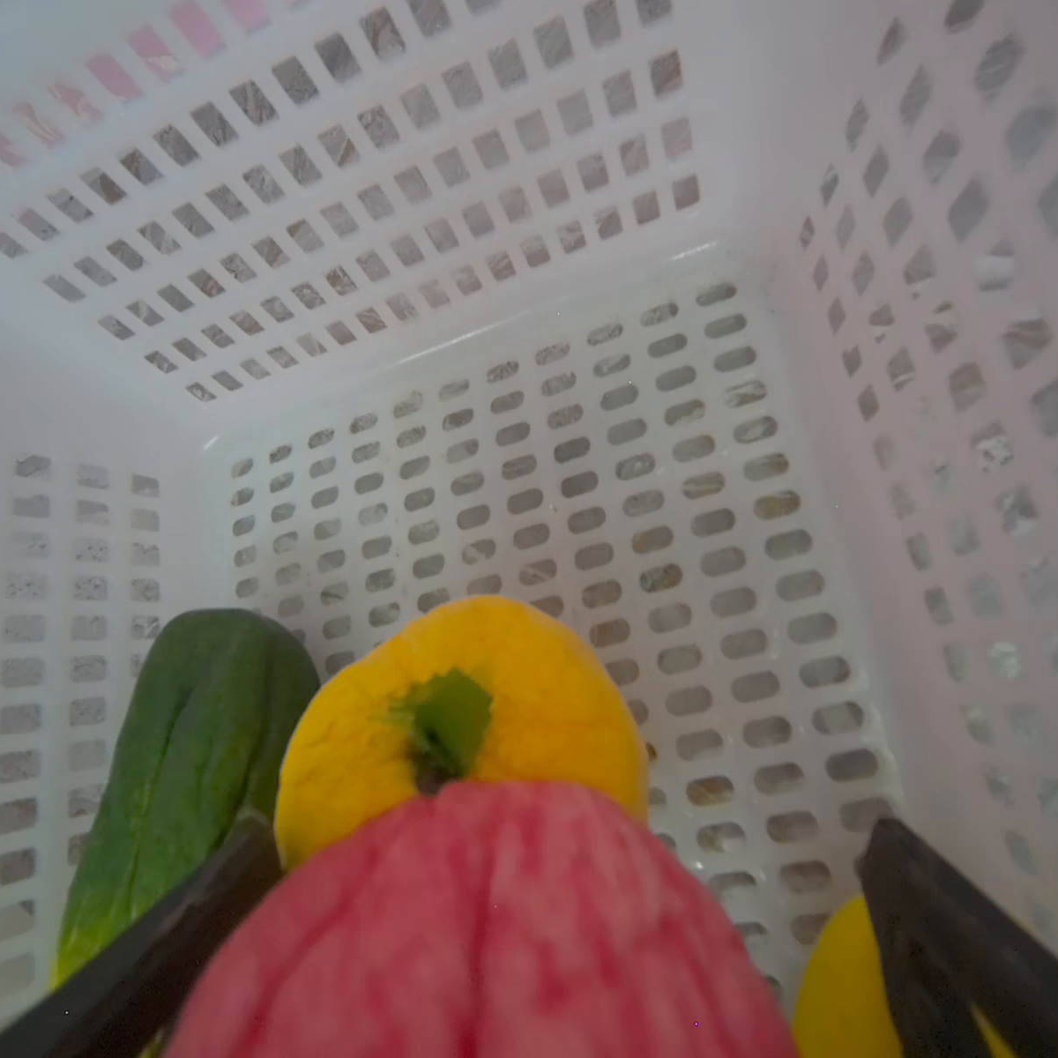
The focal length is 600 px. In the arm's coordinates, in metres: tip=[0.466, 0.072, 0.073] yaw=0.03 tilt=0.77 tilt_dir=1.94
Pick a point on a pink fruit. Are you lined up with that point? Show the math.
Pink fruit: pixel (418, 938)
Spot straight below the gripper: (560, 854)
Gap right in the picture: about -0.005 m
Gap up in the picture: about 0.000 m
Picture right, in the arm's axes = (cos(yaw), sin(yaw)) = (cos(0.03), sin(0.03)) = (1.000, 0.030)
Picture up, in the arm's axes = (-sin(yaw), cos(yaw)) = (-0.030, 1.000)
Move = gap right * picture right + gap up * picture up = -0.005 * (1.000, 0.030) + 0.000 * (-0.030, 1.000) = (-0.005, 0.000) m
Goal = tip + move = (0.466, 0.072) + (-0.005, 0.000) = (0.461, 0.072) m
Distance to move = sqrt((-0.005)^2 + 0.000^2) = 0.005 m
Lined up (within 0.02 m)? 0.005 < 0.02, so yes
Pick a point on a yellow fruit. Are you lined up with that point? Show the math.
Yellow fruit: pixel (559, 729)
Spot straight below the gripper: (560, 854)
Gap right in the picture: about 0.002 m
Gap up in the picture: about 0.018 m
Picture right, in the arm's axes = (cos(yaw), sin(yaw)) = (cos(0.03), sin(0.03)) = (1.000, 0.030)
Picture up, in the arm's axes = (-sin(yaw), cos(yaw)) = (-0.030, 1.000)
Move = gap right * picture right + gap up * picture up = 0.002 * (1.000, 0.030) + 0.018 * (-0.030, 1.000) = (0.001, 0.018) m
Goal = tip + move = (0.466, 0.072) + (0.001, 0.018) = (0.467, 0.090) m
Distance to move = sqrt(0.001^2 + 0.018^2) = 0.018 m
Lined up (within 0.02 m)? 0.018 < 0.02, so yes
